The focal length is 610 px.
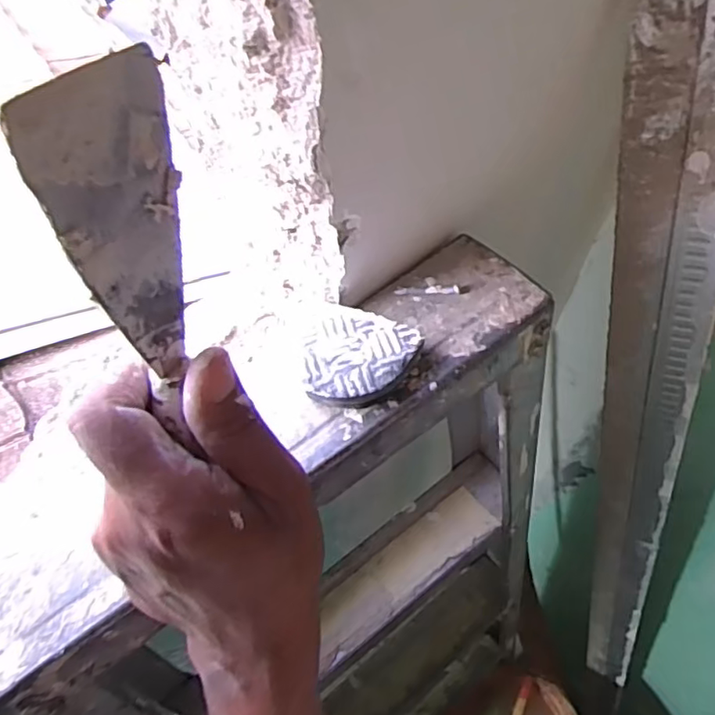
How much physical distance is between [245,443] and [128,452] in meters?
0.040

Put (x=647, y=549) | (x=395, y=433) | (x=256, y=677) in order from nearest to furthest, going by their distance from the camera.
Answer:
(x=256, y=677)
(x=395, y=433)
(x=647, y=549)

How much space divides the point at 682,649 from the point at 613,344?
0.887 m

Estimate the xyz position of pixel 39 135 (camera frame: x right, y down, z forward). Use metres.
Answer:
(-0.072, -0.051, 0.139)

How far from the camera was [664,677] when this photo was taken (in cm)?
122.4

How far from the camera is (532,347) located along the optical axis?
0.357 meters

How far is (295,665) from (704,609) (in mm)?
897

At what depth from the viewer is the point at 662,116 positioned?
0.349 m

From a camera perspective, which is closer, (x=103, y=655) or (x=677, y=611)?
(x=103, y=655)

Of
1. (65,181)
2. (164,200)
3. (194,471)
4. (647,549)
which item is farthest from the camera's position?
(647,549)

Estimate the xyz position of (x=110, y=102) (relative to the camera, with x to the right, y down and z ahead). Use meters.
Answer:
(-0.062, -0.064, 0.154)

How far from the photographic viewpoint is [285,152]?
0.872 feet

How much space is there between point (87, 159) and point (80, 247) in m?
0.022

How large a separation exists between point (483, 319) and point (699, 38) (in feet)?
0.584

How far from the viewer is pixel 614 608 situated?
0.943 m

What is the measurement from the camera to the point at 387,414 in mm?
312

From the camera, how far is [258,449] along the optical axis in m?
0.224

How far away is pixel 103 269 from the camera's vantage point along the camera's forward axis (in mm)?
172

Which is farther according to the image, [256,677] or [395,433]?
[395,433]

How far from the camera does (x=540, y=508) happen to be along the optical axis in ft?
3.793

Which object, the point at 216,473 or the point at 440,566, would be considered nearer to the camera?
the point at 216,473

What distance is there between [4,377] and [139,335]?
1934 mm

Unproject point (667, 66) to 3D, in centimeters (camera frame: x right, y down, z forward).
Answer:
(16.6, -15.6, 32.7)
